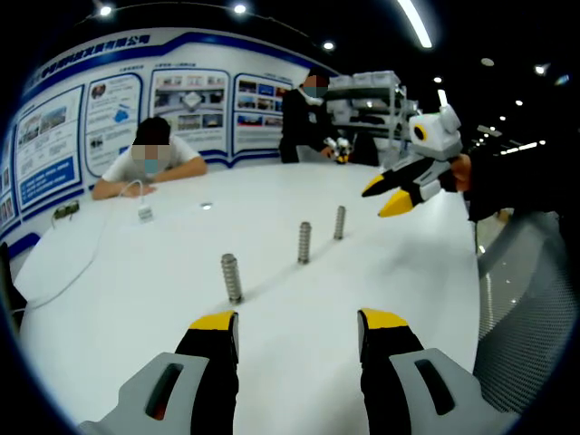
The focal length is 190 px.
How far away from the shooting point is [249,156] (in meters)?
2.37

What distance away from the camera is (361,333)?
8.6 cm

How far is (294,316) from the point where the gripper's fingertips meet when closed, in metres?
0.07

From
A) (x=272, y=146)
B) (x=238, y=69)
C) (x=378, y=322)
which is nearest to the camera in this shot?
(x=378, y=322)

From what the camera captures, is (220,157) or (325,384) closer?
(325,384)

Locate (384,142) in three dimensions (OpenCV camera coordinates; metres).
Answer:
(1.280, -1.125, 2.334)

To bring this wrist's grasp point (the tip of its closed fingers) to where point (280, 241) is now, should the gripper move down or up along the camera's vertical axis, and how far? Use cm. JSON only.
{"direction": "up", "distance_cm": 2.7}

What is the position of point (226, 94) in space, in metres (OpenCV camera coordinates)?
(-0.799, -1.504, 1.800)

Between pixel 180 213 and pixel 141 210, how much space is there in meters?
0.10

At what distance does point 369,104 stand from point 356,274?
458.4 centimetres

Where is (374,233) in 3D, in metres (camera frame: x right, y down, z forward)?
(0.157, 0.021, 0.351)

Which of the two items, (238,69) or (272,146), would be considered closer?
(238,69)

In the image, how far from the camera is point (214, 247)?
0.28 metres

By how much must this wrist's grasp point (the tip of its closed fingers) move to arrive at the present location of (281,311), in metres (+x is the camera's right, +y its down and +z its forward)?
(-0.016, 0.032, 0.066)

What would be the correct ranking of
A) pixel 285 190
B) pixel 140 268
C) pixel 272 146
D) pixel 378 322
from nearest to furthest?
pixel 378 322
pixel 140 268
pixel 285 190
pixel 272 146

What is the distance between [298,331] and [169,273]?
185 millimetres

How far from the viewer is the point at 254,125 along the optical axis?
223.0 centimetres

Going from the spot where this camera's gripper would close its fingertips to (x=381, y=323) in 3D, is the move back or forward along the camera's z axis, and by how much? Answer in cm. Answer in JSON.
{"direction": "back", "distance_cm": 3.3}

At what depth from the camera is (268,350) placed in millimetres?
138

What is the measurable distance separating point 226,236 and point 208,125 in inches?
81.38

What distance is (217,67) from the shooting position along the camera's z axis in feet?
5.14

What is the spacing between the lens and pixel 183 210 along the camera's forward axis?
1.421 feet

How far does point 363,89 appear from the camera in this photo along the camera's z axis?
199.8 cm

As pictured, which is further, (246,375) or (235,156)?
(235,156)

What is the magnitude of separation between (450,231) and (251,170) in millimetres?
952

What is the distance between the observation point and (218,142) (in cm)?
200.8

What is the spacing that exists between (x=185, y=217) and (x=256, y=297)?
0.981ft
